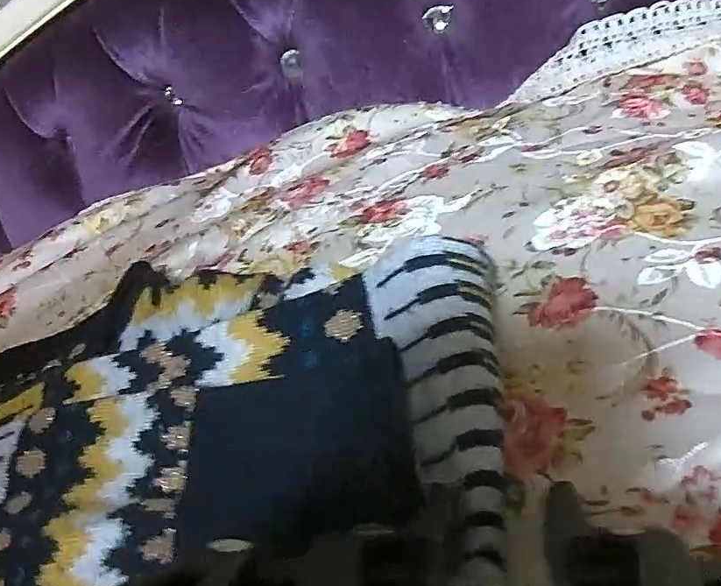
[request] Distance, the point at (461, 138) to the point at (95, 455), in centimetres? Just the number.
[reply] 23.6
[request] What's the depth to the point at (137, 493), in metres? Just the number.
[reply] 0.172
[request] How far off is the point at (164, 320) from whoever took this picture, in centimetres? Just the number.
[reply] 25.2
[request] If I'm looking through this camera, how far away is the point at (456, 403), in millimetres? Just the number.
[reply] 161
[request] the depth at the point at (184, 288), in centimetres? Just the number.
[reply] 26.6
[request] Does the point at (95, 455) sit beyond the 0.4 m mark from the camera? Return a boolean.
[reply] false
